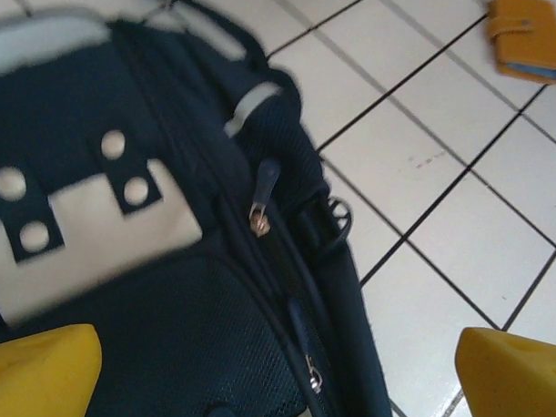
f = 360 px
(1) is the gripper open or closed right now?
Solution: it's open, with the two fingers spread wide apart.
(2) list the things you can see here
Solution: navy backpack, orange wallet-like item, white floor tiles, yellow gripper fingers
(3) From the camera, how far is the bag near (156,294)?
Solution: Roughly 18 centimetres from the viewpoint.
(4) From where this photo was taken, how far away is the surface at (519,300)?
Solution: 28 centimetres, roughly.
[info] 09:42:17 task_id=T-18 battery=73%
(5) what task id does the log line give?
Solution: the task id is T-18.
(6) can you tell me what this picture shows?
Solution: a dark navy backpack with a cream panel lies on a white tiled floor, with an orange wallet-like item nearby and two yellow gripper fingers at the bottom edges.
(7) What distance is the orange wallet near (528,39) from the camera at?
Solution: Approximately 38 centimetres.
